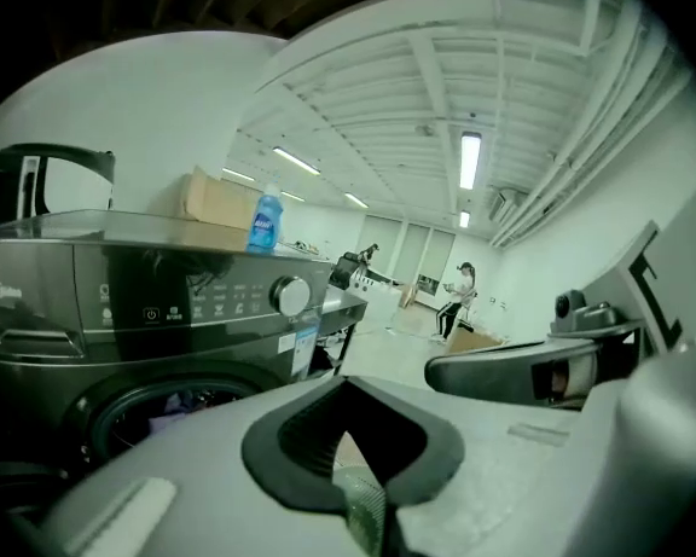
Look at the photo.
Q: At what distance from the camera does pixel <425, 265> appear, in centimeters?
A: ~481.1 centimeters
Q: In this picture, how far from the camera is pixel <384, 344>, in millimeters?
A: ~2431 millimeters
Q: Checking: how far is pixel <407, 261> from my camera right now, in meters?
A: ~4.927 meters
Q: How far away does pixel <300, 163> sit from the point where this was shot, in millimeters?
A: ~3142 millimeters
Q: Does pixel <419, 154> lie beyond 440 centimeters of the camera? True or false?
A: false
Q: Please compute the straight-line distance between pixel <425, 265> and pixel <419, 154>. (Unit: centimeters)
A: ~307.8 centimeters
